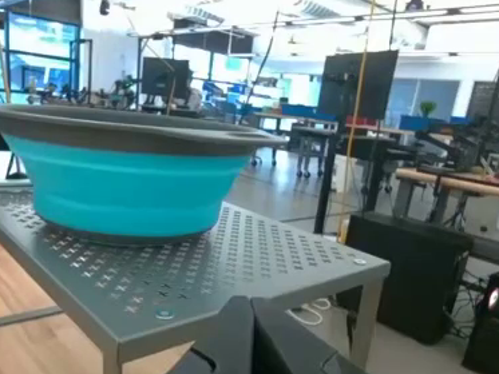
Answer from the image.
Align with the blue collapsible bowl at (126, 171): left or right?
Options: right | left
left
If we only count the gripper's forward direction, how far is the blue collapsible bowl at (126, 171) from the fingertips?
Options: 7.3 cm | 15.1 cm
15.1 cm
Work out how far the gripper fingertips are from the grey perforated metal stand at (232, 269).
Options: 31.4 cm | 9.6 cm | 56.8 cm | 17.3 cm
17.3 cm
